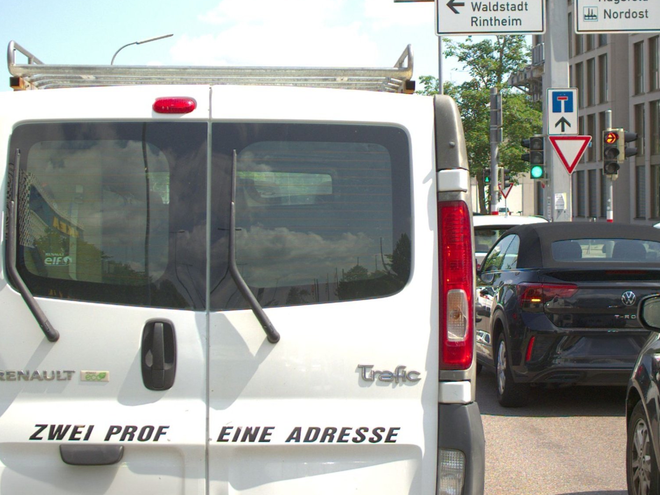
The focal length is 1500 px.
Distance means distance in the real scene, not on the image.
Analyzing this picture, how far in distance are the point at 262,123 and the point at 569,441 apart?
6096mm

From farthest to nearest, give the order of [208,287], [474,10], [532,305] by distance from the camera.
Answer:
[474,10], [532,305], [208,287]

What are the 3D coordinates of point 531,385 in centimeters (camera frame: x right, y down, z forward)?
(159, 108, 1185)

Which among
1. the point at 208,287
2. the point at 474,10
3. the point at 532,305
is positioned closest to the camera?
the point at 208,287

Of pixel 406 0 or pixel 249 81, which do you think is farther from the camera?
pixel 406 0

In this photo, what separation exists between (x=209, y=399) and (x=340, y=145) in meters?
0.93

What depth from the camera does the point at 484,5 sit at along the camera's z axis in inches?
1120

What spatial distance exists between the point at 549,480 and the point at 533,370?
8.95ft

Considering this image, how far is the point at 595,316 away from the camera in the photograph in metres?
11.6

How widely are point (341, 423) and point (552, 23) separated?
2445 centimetres

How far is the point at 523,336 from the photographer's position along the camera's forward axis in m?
11.7

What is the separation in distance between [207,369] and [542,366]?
23.5 ft

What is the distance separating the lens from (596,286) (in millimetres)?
11599

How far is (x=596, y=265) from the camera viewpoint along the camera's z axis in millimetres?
11705

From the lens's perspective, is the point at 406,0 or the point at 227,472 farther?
the point at 406,0

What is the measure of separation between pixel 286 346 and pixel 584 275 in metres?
7.14

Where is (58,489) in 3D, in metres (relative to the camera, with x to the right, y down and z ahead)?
(-0.88, 0.78, 4.87)

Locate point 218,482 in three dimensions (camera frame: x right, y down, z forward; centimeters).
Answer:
(-36, 75, 482)

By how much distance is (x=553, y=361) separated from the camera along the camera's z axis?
11639mm

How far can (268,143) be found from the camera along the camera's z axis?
4944 millimetres

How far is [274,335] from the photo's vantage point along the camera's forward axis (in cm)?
480

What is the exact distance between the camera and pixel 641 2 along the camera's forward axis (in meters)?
28.6

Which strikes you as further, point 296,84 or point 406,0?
point 406,0
